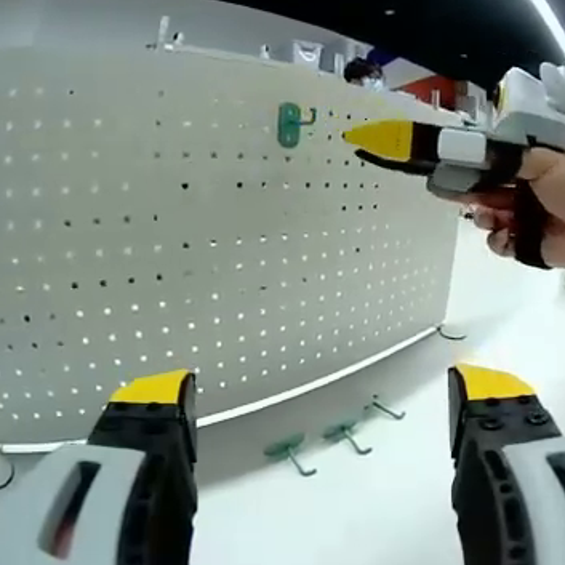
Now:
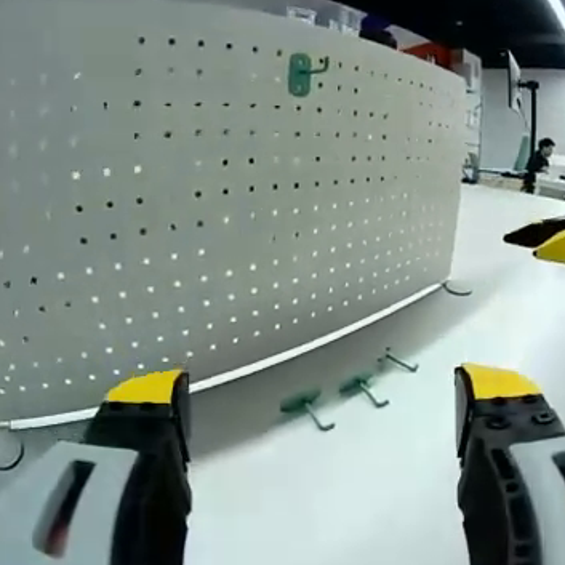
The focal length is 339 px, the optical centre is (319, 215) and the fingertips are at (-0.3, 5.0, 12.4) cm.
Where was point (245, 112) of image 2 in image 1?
[236, 164]
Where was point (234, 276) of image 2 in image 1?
[221, 323]
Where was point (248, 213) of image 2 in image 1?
[237, 263]
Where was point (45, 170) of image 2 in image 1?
[42, 215]
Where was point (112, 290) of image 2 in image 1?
[103, 333]
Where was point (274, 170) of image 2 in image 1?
[263, 220]
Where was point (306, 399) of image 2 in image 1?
[290, 444]
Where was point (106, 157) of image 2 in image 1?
[100, 206]
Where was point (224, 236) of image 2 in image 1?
[213, 284]
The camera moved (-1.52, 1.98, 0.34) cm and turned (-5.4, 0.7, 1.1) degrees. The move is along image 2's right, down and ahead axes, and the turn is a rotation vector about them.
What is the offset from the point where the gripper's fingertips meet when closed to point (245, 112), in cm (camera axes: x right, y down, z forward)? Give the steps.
Same point in image 1: (236, 164)
Lens distortion: too large to triangulate
Estimated depth ≈ 28.7 cm
Right of the camera ≈ -6.6 cm
Down from the camera ≈ -9.2 cm
From the fingertips = (right, down, depth) − fingertips = (-6.6, -9.2, 28.7) − (-0.3, 5.0, 12.4) = (-6.3, -14.2, 16.3) cm
If I closed now, would that point be between the fingertips? no
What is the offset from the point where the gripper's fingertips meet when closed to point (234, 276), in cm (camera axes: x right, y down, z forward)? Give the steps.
Same point in image 1: (221, 323)
Lens distortion: too large to triangulate
Estimated depth ≈ 31.5 cm
Right of the camera ≈ -8.2 cm
Down from the camera ≈ 5.8 cm
From the fingertips = (right, down, depth) − fingertips = (-8.2, 5.8, 31.5) − (-0.3, 5.0, 12.4) = (-7.9, 0.8, 19.1) cm
If I closed now, would that point be between the fingertips? no
